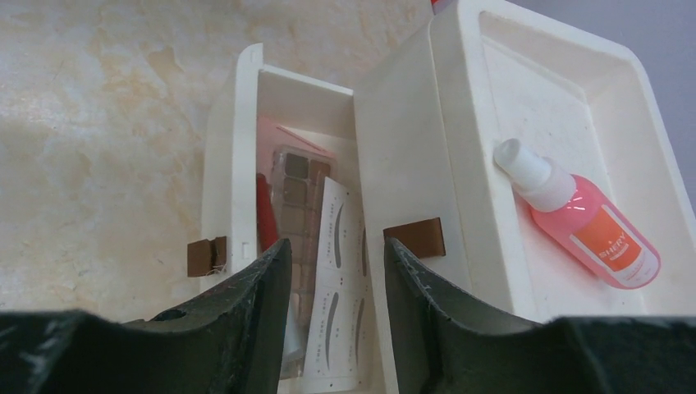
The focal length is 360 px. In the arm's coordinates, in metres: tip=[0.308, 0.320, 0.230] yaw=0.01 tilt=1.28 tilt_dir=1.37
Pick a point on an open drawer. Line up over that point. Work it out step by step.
Open drawer: pixel (233, 148)
Where the gripper would land: (199, 288)
Error right in the picture ≈ -0.029 m (measured in the arm's xy plane; from this camera angle, the point appears right of the landing spot)
Error up in the picture ≈ 0.063 m
Picture right, in the arm's axes = (cos(yaw), sin(yaw)) = (cos(0.01), sin(0.01)) = (1.000, 0.010)
Picture up, in the arm's axes = (-sin(yaw), cos(yaw)) = (-0.010, 1.000)
Move = error right · picture right + error up · picture up = -0.029 · (1.000, 0.010) + 0.063 · (-0.010, 1.000) = (-0.030, 0.063) m
Target = tip + move = (0.308, 0.320) + (-0.030, 0.063) = (0.278, 0.383) m
Length of the move = √((-0.030)² + 0.063²) = 0.070 m
Lined up to begin with (within 0.02 m)? 0.070 ≥ 0.02, so no
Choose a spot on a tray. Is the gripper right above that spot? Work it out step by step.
Tray: pixel (526, 90)
Where the gripper would land: (199, 288)
Error right in the picture ≈ 0.122 m
Error up in the picture ≈ 0.112 m
Picture right, in the arm's axes = (cos(yaw), sin(yaw)) = (cos(0.01), sin(0.01)) = (1.000, 0.010)
Picture up, in the arm's axes = (-sin(yaw), cos(yaw)) = (-0.010, 1.000)
Move = error right · picture right + error up · picture up = 0.122 · (1.000, 0.010) + 0.112 · (-0.010, 1.000) = (0.121, 0.113) m
Target = tip + move = (0.308, 0.320) + (0.121, 0.113) = (0.429, 0.433) m
Length of the move = √(0.121² + 0.113²) = 0.166 m
Lined up (within 0.02 m)? 0.166 ≥ 0.02, so no
